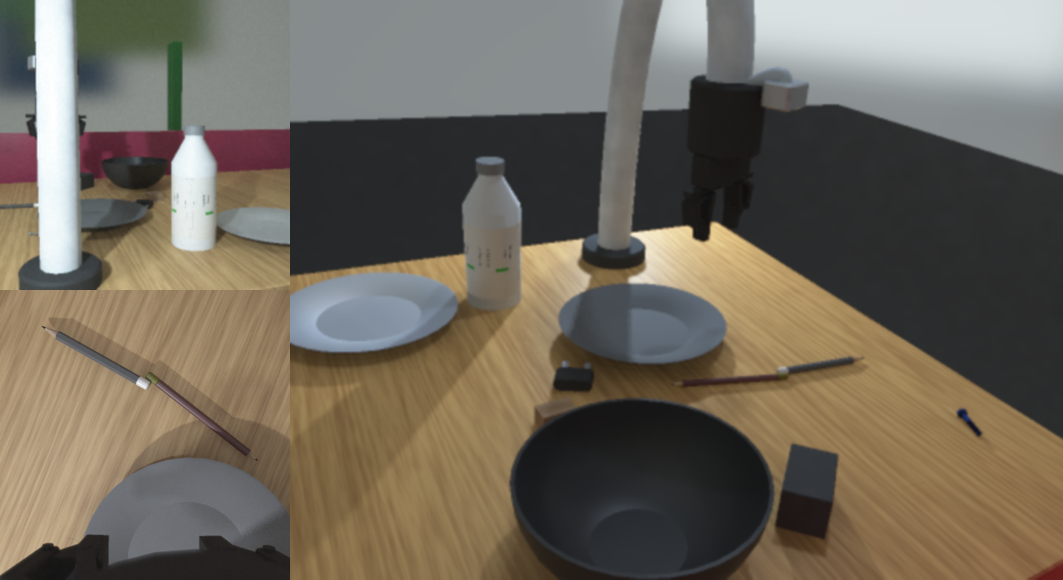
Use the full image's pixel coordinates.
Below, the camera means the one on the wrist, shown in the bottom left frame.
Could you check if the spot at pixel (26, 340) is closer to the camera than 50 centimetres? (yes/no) yes
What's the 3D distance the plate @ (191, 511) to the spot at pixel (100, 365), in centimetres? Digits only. 15.7
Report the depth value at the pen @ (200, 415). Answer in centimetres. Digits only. 26.4
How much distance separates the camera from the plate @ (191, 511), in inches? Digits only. 10.5
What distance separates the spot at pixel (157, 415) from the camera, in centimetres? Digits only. 27.0
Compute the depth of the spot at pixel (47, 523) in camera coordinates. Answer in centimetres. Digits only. 26.7
